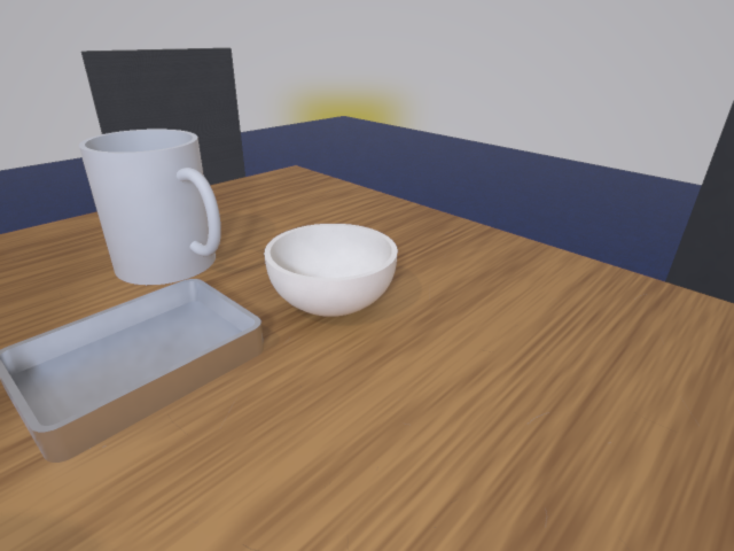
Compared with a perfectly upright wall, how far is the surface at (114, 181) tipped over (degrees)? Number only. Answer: 0
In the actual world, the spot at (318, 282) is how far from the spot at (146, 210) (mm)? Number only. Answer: 166
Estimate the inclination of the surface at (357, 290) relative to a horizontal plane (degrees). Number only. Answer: 83
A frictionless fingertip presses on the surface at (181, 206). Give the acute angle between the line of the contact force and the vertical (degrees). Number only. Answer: 90
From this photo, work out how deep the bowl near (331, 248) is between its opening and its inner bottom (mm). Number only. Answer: 43
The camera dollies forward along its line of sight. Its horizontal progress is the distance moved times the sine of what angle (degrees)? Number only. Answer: 61
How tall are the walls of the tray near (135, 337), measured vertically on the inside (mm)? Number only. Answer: 18
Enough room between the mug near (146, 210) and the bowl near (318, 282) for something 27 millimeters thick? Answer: Yes.
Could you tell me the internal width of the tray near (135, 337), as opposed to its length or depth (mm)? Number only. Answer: 88
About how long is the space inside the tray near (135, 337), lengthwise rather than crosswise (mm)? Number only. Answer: 131
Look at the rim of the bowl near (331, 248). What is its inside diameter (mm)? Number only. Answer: 95
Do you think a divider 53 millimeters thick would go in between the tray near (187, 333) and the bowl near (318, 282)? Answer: No.
